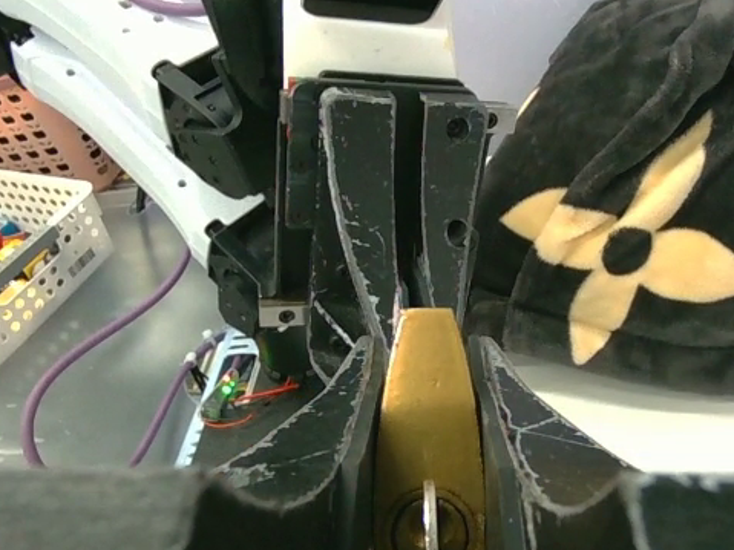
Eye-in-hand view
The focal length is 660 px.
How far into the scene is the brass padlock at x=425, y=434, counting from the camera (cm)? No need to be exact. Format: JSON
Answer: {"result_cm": 10}
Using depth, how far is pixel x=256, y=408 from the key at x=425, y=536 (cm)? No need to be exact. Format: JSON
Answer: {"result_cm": 44}
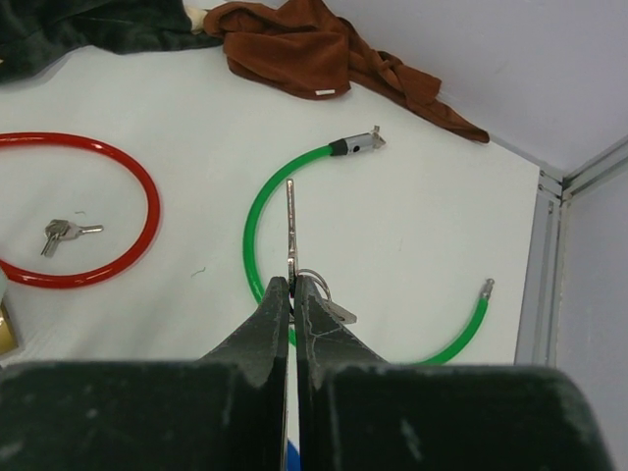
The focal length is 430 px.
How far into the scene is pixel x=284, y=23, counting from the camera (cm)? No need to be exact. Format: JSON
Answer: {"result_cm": 57}
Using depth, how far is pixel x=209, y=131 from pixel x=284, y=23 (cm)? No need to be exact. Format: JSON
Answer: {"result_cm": 19}
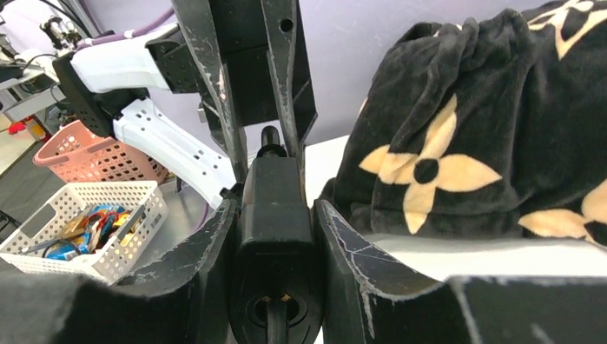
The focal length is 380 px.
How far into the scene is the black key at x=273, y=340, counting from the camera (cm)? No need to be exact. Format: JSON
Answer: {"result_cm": 10}
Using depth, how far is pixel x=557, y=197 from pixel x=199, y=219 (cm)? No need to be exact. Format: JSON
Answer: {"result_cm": 58}
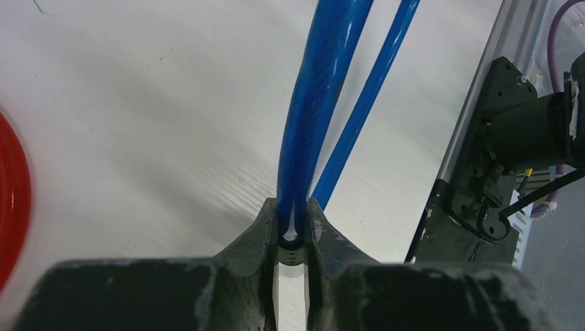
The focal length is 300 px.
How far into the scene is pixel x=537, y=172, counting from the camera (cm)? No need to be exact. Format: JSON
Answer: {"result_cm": 33}
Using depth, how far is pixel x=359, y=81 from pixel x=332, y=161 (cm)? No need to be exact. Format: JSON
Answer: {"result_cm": 8}
